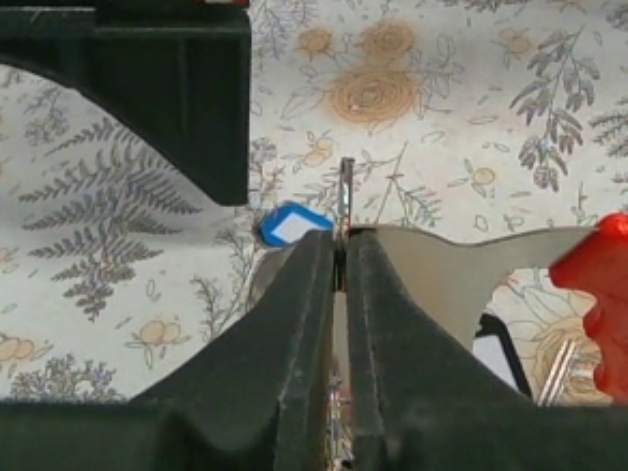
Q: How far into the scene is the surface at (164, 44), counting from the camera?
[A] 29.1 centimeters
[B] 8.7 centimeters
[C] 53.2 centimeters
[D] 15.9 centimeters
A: A
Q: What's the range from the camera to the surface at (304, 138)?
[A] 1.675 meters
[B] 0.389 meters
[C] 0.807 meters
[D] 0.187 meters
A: B
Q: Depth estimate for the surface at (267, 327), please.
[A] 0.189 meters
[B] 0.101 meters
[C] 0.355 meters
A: B
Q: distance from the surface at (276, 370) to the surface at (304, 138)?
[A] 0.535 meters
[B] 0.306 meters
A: B
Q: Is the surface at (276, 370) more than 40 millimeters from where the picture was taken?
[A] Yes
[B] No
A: A
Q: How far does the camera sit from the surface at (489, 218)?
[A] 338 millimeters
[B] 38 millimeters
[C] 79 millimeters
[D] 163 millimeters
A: A
